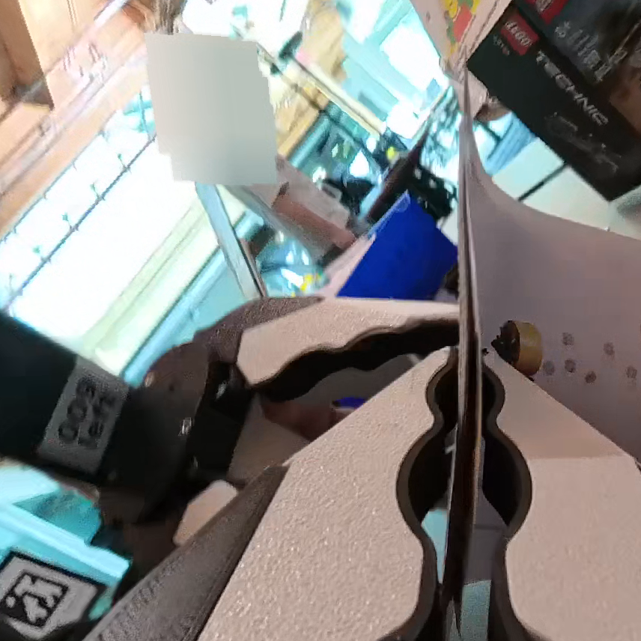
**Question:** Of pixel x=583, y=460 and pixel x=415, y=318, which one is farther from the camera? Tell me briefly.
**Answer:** Farther: pixel x=415, y=318

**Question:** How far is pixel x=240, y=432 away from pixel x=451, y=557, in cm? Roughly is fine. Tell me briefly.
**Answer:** Roughly 13 cm.

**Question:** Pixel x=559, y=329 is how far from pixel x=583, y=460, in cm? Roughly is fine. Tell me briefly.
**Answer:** About 7 cm.

